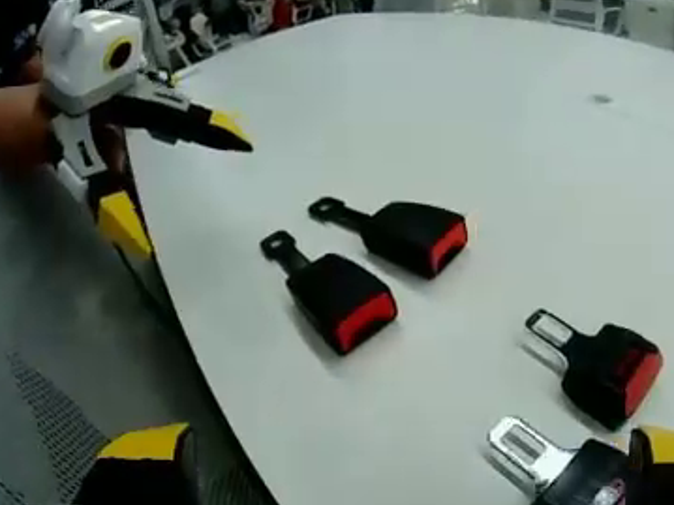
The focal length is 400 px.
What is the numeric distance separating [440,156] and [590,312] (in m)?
0.250

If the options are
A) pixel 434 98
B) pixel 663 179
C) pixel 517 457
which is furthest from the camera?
pixel 434 98

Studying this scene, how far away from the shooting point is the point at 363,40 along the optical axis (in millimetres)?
955

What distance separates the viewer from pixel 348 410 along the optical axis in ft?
0.723

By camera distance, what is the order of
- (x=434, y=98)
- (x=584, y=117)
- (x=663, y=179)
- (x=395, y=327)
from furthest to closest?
(x=434, y=98), (x=584, y=117), (x=663, y=179), (x=395, y=327)

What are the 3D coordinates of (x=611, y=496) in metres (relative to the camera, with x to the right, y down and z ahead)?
(0.118, 0.109, 0.121)

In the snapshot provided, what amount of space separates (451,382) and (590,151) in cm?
33.8

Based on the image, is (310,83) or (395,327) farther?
(310,83)

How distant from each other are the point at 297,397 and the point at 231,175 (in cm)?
34.2

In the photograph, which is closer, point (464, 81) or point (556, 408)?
point (556, 408)

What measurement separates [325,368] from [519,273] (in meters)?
0.154

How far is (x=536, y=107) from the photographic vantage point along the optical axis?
0.487 metres

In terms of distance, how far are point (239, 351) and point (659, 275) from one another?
1.056ft

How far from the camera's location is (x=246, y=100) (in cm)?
75.9

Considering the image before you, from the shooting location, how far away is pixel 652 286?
224 millimetres

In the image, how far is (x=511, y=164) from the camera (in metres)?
0.386

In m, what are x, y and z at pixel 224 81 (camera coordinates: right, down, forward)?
(-0.306, -0.445, 0.952)

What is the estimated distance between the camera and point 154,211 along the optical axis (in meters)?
0.478

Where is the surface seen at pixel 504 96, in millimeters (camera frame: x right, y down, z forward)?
(243, -239, 529)

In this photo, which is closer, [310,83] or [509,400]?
[509,400]

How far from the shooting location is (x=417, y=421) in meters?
0.203

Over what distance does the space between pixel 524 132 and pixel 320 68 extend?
1.751 feet

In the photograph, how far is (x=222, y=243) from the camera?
38.4 cm
